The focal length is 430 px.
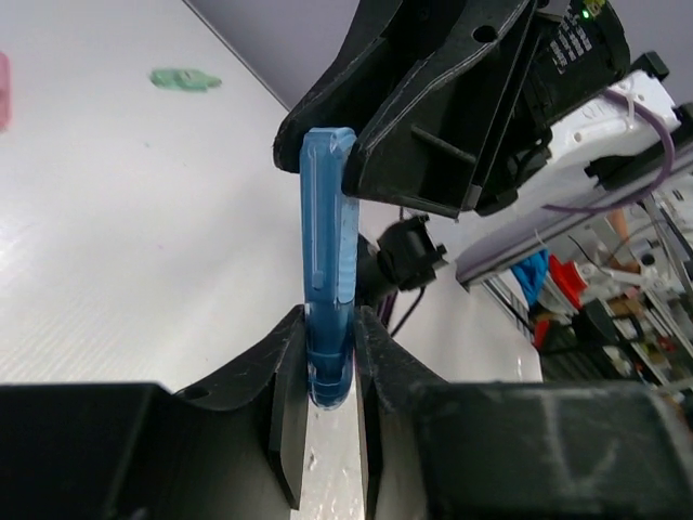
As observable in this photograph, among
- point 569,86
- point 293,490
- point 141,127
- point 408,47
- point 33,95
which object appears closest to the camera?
point 293,490

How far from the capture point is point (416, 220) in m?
0.52

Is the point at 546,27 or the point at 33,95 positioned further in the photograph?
the point at 33,95

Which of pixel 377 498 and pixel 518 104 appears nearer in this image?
pixel 377 498

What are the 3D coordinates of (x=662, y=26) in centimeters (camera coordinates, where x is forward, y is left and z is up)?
(59.6, -44.4, 34.0)

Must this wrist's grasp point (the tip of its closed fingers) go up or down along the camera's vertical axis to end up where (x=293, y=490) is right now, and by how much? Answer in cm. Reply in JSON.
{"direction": "down", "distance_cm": 4.0}

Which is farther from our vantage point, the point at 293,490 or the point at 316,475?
the point at 316,475

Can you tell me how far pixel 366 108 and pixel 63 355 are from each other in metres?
0.31

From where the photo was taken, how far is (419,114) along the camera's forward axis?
13.2cm

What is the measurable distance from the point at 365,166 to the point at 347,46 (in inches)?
2.12

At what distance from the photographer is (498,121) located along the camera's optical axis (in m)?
0.17

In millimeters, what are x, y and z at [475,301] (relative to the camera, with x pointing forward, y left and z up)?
(927, -276, -78)

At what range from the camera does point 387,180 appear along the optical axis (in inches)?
5.05

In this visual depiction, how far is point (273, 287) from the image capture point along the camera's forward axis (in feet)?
1.66

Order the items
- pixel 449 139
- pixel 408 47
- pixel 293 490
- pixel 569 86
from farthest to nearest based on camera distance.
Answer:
pixel 569 86, pixel 449 139, pixel 408 47, pixel 293 490

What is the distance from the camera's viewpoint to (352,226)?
0.12 m

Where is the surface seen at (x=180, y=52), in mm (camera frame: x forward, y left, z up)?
(590, 238, 300)

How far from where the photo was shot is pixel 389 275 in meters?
0.55

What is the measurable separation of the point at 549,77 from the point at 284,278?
0.38 m

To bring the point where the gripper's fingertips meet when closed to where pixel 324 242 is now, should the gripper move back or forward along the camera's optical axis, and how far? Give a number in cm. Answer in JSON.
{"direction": "back", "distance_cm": 3.3}

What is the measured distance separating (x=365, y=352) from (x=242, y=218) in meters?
0.45

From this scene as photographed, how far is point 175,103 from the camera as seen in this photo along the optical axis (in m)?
0.54

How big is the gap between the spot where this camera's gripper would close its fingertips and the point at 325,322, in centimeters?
2.1

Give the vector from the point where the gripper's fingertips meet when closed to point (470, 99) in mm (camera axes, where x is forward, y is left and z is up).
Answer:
(11, -52, 80)

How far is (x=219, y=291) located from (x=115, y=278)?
0.10 m

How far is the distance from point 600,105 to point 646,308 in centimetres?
451.4

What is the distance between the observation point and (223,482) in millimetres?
60
